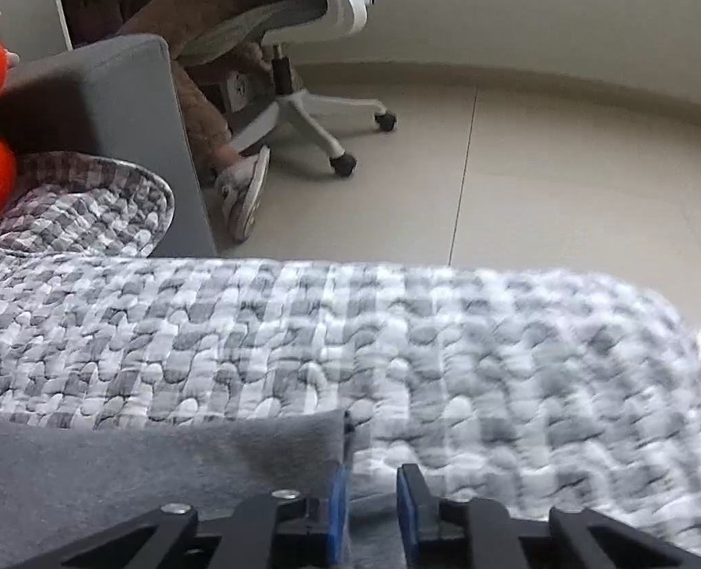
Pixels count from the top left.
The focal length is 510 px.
[INFO] range to point (662,179) (centimetres): 126.8
[INFO] range to the grey garment at (76,484) (centimetres): 18.9
[INFO] range to the white office chair at (294,35) (centimetres): 112.6
[INFO] range to the grey-and-white quilt at (431,347) (centimetres): 27.6
